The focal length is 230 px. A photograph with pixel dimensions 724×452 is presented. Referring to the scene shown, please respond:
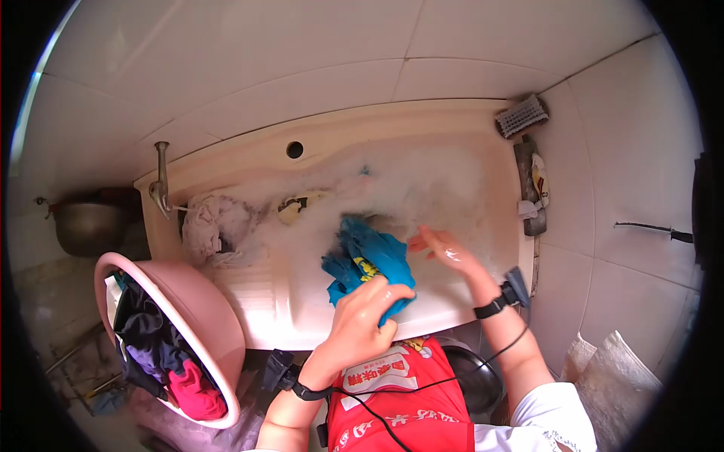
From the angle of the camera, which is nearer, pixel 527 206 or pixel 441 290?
pixel 527 206

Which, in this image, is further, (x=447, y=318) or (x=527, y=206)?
(x=447, y=318)

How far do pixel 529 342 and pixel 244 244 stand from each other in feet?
2.12

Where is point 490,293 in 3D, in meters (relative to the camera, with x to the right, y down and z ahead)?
(0.211, 0.132, 0.312)

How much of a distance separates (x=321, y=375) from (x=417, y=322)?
294 millimetres

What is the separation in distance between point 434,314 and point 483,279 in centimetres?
19.4

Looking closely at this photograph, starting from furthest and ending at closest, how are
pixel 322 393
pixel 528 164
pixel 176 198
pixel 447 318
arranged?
pixel 176 198
pixel 447 318
pixel 528 164
pixel 322 393

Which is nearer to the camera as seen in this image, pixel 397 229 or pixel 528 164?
pixel 528 164

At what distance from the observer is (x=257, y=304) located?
486 millimetres

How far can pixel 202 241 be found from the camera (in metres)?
0.48

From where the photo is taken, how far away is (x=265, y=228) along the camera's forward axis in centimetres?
54.0

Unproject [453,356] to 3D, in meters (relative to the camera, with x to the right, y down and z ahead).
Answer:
(0.412, 0.632, 0.805)

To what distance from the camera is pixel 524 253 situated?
1.440 feet

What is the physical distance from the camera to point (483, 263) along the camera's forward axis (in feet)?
1.75

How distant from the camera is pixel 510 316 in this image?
0.937 ft

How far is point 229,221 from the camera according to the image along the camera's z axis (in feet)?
1.69

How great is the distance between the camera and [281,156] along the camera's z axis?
428 mm

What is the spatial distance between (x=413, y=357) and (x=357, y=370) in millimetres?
150

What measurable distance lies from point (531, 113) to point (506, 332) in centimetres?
40.2

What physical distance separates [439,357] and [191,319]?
22.67 inches

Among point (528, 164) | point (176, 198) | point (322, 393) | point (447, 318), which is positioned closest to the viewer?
point (322, 393)

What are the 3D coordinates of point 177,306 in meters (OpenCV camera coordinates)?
(-0.291, 0.151, 0.261)

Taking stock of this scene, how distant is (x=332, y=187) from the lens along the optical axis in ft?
1.71
